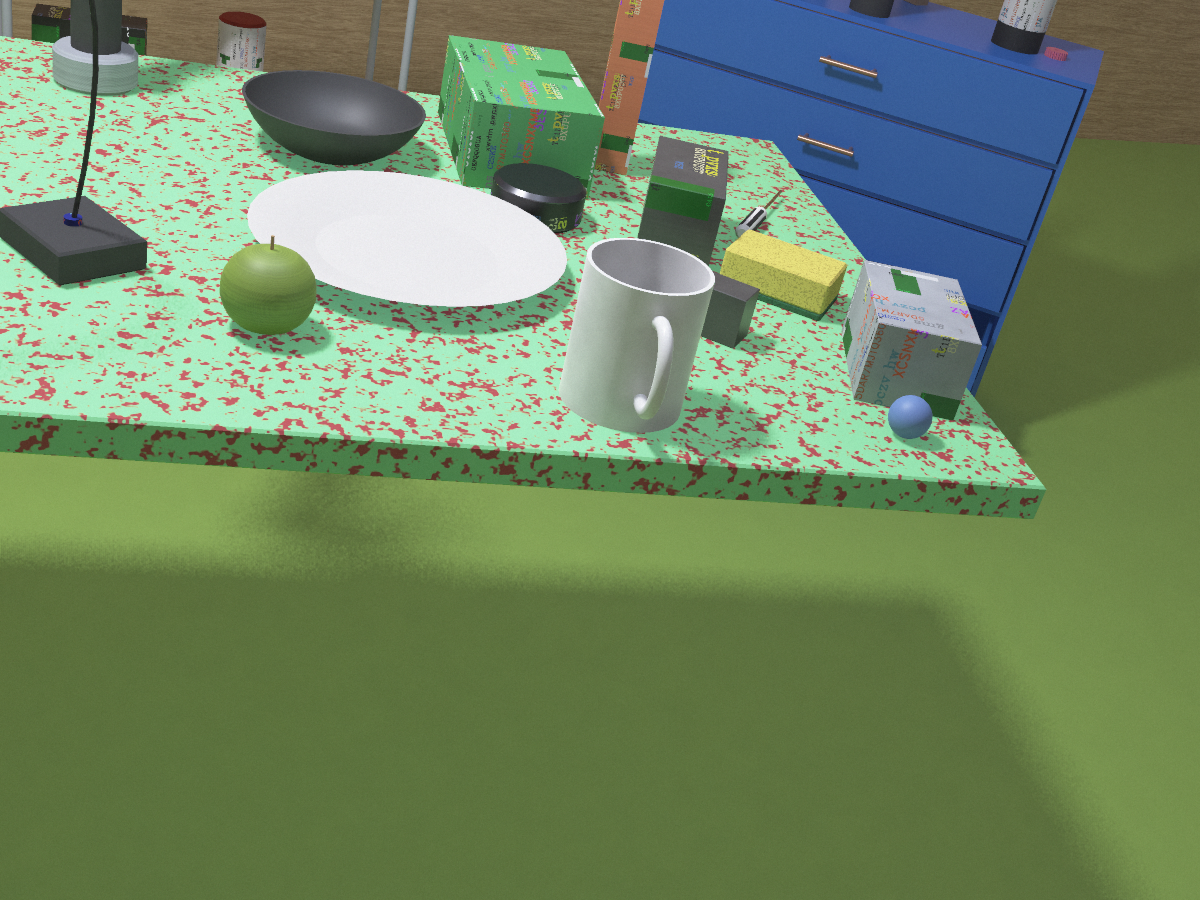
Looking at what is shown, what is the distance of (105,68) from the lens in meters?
1.292

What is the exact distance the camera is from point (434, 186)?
48.34 inches

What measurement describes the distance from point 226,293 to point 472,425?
194mm

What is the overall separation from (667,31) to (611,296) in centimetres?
182.2

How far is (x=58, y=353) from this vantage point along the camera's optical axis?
90.4 cm

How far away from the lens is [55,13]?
82.37 inches

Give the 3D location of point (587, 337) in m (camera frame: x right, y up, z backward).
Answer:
(-0.008, 0.076, -0.944)

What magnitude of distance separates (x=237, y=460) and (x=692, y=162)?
55.7 centimetres

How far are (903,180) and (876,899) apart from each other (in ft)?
4.499

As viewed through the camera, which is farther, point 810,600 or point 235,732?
point 810,600

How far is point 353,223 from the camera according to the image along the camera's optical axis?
116.2 centimetres

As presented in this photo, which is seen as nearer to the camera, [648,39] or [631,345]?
[631,345]

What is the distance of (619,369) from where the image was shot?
93.9cm

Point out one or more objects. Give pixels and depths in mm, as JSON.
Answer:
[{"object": "box", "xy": [909, 338], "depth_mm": 1045}, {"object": "can", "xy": [542, 194], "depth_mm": 1218}]

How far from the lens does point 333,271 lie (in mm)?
1071

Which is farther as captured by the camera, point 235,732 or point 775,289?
point 235,732

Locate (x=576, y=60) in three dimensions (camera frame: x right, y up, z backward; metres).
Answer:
(-0.069, 1.138, -4.063)

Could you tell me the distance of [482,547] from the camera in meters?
2.177
